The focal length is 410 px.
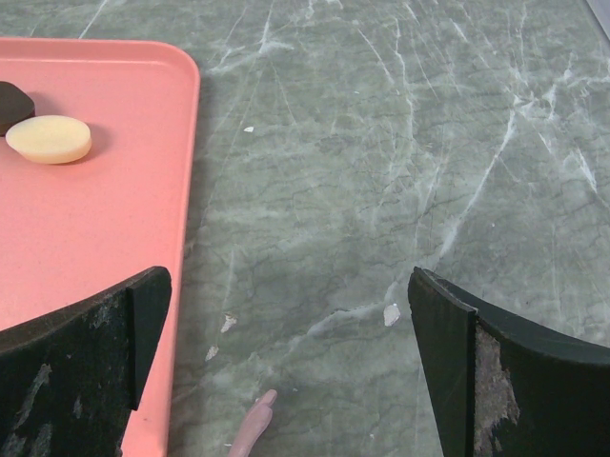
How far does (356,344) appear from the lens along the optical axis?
0.635 ft

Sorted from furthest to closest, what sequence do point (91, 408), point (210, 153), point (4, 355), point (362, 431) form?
point (210, 153)
point (362, 431)
point (91, 408)
point (4, 355)

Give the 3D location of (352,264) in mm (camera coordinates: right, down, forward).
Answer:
(24, 18, 212)

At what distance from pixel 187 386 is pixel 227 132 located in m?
0.142

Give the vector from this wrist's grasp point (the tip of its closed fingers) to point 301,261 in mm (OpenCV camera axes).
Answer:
(4, -1, 61)

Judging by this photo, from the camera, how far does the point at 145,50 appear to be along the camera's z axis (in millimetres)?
259

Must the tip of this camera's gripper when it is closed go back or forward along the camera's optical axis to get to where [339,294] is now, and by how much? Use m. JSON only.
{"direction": "forward", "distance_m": 0.055}

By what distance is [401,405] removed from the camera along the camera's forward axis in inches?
7.19

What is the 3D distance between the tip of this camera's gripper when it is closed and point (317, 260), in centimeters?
6.4

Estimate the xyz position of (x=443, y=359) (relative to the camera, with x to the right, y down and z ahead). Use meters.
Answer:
(0.038, 0.036, 0.112)

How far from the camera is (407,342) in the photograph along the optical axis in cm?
19.6

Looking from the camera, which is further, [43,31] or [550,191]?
[43,31]

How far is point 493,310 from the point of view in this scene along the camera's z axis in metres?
0.099

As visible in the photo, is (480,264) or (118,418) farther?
(480,264)

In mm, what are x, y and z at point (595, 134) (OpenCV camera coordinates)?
(190, -61, 267)

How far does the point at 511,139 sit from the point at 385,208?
0.334 feet

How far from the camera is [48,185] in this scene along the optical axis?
21.8 cm

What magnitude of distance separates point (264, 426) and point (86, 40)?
24.7 cm

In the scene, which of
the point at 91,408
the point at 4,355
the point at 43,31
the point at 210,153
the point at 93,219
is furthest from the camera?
the point at 43,31

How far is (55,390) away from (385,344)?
14.4 centimetres

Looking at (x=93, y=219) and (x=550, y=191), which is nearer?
(x=93, y=219)

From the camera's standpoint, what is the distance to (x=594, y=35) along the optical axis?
31.6 centimetres

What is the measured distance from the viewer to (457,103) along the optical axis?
0.888 ft

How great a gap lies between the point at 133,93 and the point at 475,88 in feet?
0.727

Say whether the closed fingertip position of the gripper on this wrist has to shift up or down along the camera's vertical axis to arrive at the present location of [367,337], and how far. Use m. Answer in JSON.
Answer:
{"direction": "down", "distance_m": 0.034}

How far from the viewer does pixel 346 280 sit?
0.681 ft

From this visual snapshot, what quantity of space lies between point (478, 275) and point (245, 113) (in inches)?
6.43
